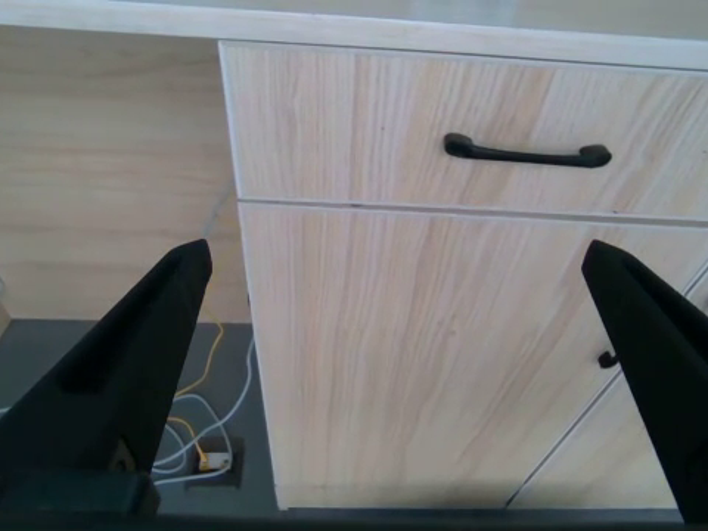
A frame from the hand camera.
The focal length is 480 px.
The camera depth at the surface at (577, 459) is 78.9cm.
The camera depth at the surface at (204, 62) is 82.7cm.
The camera depth at the surface at (584, 123) is 36.3cm.
The camera depth at the surface at (494, 486) is 86.4cm.
The camera depth at the surface at (71, 252) is 113.7cm.
